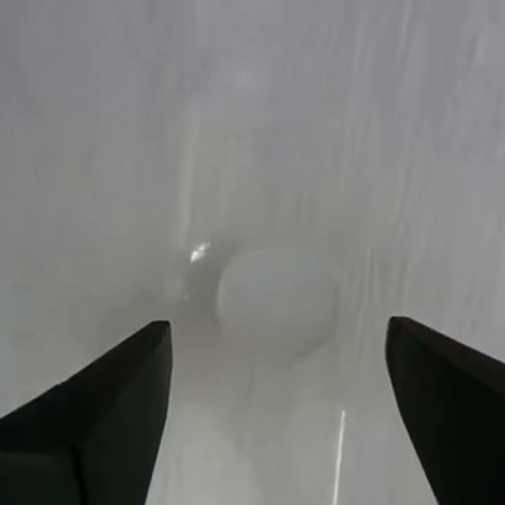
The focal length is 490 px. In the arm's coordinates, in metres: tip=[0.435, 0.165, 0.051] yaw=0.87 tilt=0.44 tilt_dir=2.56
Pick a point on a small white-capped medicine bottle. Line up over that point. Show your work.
Small white-capped medicine bottle: pixel (276, 301)
Going straight down, the gripper lands at: (283, 335)
Error right in the image ~ -0.003 m
Error up in the image ~ 0.009 m
Image right, in the arm's axes = (cos(yaw), sin(yaw)) = (cos(0.87), sin(0.87)) = (0.645, 0.764)
Image up, in the arm's axes = (-sin(yaw), cos(yaw)) = (-0.764, 0.645)
Move = error right * image right + error up * image up = -0.003 * (0.645, 0.764) + 0.009 * (-0.764, 0.645) = (-0.009, 0.004) m
Goal = tip + move = (0.435, 0.165) + (-0.009, 0.004) = (0.426, 0.169) m
Length of the move = sqrt((-0.009)**2 + 0.004**2) = 0.010 m
Lined up before moving (within 0.02 m)? 0.010 < 0.02, so yes
